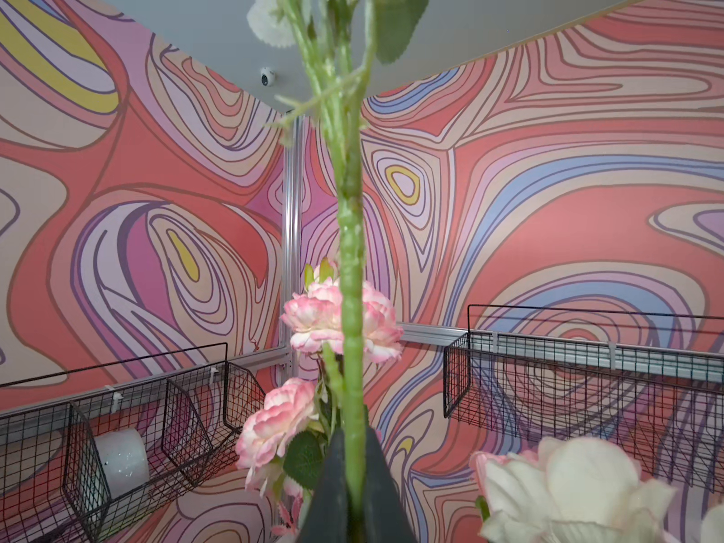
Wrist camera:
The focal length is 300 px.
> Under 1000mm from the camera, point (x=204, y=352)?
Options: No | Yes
Yes
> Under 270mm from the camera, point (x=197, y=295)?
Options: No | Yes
No
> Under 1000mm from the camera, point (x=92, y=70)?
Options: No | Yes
Yes
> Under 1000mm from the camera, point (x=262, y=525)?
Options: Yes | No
Yes
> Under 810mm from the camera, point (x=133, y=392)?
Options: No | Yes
Yes
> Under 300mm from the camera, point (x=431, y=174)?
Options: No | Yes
No
